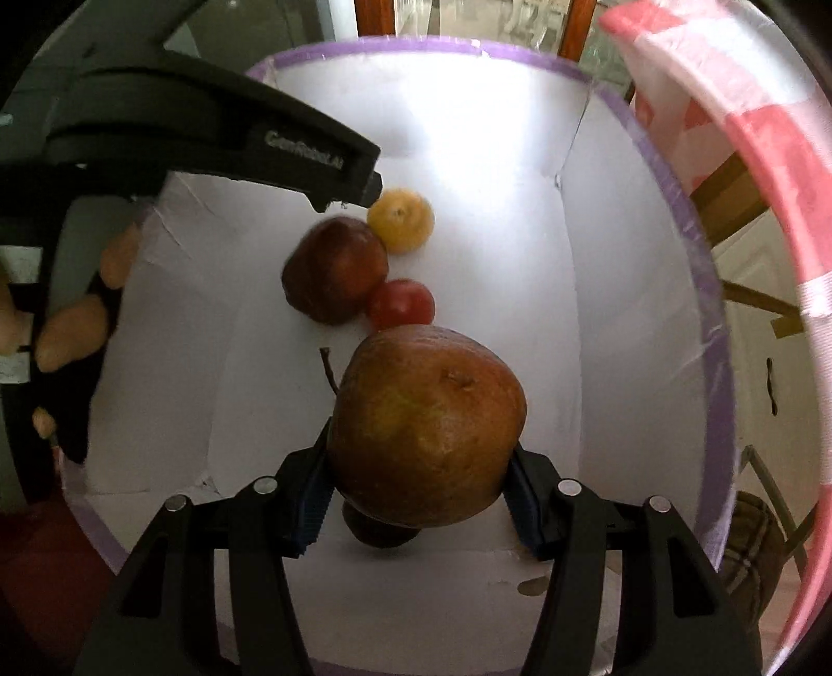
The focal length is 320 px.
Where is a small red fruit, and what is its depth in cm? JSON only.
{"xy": [403, 304], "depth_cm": 17.4}
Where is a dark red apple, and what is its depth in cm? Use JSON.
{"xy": [335, 275], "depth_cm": 16.3}
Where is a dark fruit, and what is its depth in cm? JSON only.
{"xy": [382, 530], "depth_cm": 13.6}
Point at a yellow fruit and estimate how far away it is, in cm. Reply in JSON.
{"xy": [400, 221], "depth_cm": 18.4}
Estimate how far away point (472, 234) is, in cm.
22.4
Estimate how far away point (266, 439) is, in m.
0.180
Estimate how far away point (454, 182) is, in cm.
24.2
